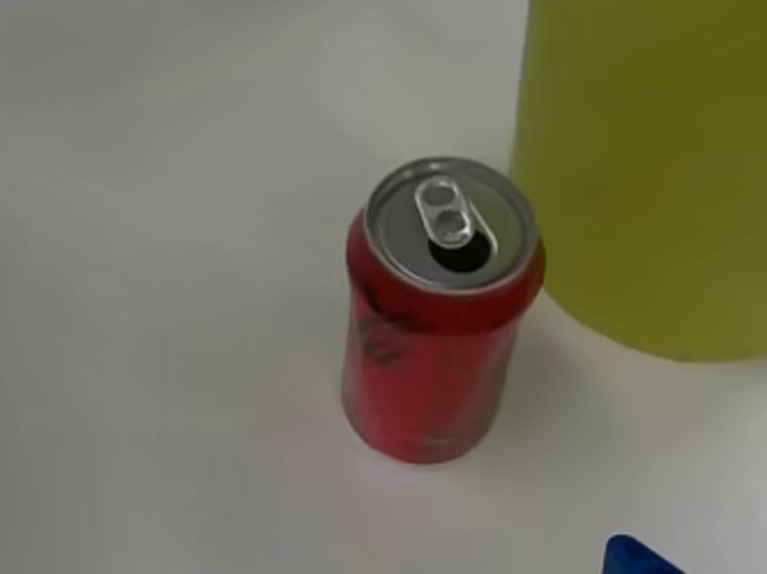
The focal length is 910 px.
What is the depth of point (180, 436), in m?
0.370
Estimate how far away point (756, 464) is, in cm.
36.0
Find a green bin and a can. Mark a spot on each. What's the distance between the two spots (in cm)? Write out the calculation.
Green bin: pixel (689, 1), depth ≈ 25.2 cm
Can: pixel (438, 316), depth ≈ 27.4 cm
Offset across the image ≈ 11.1 cm
Depth offset = 27.4 − 25.2 = 2.2 cm
Total distance = √(offset across the image² + depth offset²) = √(11.1² + 2.2²) = 11.3 cm
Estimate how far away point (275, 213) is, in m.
0.441
